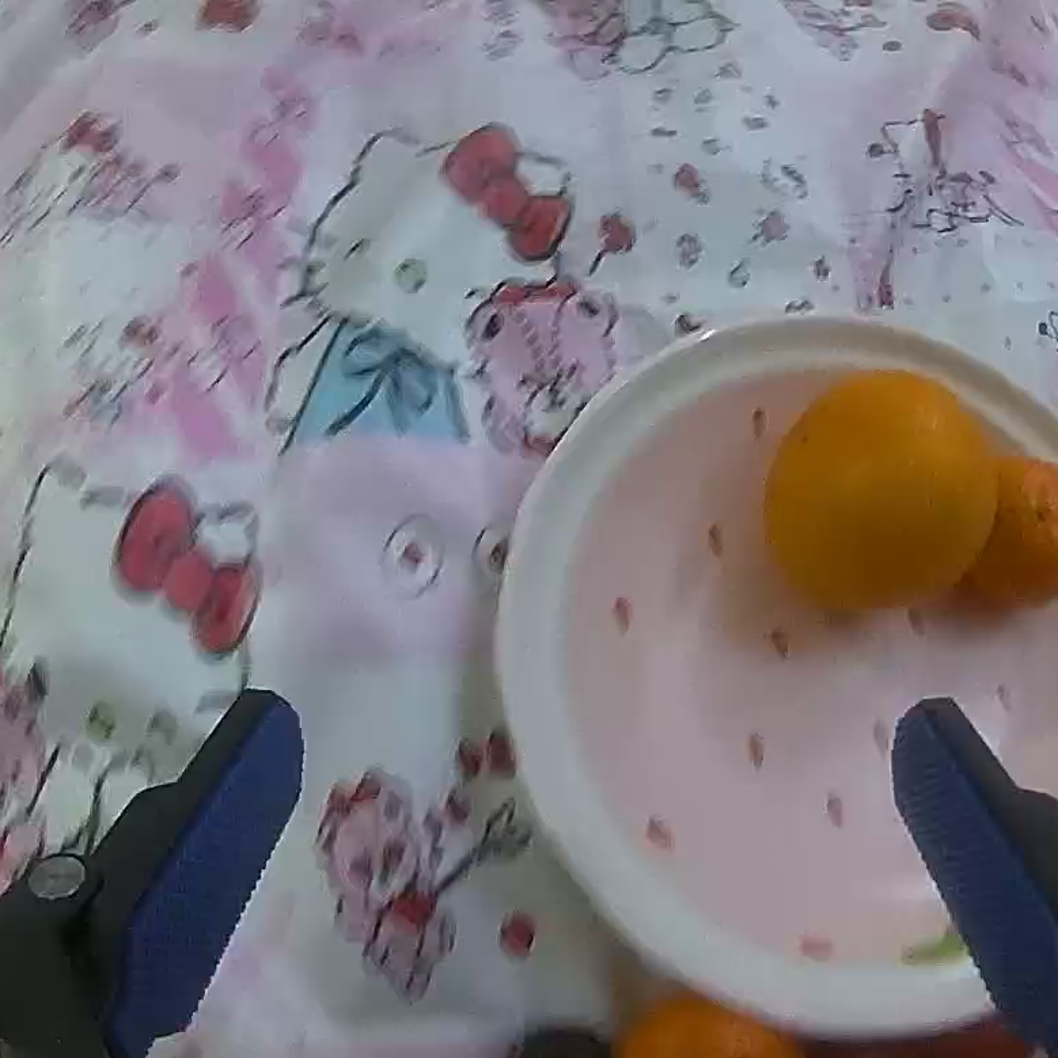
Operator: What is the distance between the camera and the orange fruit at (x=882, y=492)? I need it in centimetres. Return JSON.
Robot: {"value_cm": 19}
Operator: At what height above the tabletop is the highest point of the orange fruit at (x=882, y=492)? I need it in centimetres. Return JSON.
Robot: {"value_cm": 4}
